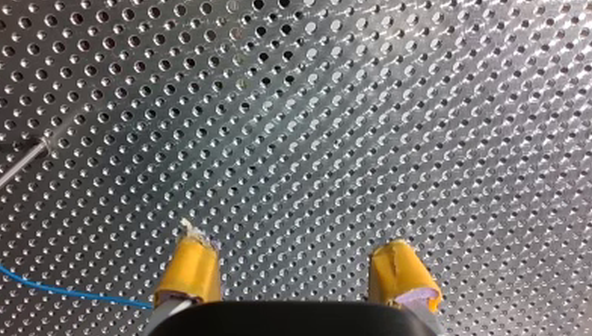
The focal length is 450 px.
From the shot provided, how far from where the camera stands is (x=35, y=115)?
0.38 m

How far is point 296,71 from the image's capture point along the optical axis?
0.38 metres

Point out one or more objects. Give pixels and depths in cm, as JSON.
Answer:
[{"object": "post", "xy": [12, 171], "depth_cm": 34.6}]

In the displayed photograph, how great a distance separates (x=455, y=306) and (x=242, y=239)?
0.815ft

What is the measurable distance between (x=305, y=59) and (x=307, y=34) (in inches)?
0.79

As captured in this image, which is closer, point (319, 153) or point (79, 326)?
point (319, 153)

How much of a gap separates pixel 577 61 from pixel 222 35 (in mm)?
294

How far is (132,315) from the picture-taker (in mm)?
485

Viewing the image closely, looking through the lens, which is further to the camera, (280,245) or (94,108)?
(280,245)

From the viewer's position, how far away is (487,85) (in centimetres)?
39.2

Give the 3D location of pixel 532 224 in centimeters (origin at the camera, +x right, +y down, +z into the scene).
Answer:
(23.6, 5.7, 45.8)

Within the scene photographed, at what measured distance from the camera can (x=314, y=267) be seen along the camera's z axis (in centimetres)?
46.8

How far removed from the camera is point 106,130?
39.3 cm

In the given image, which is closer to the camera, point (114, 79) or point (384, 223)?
point (114, 79)

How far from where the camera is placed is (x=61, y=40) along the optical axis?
0.36 m

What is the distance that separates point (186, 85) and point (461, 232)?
0.30m

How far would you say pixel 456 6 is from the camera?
364mm

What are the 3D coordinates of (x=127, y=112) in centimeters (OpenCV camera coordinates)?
(-14.3, -4.7, 38.8)
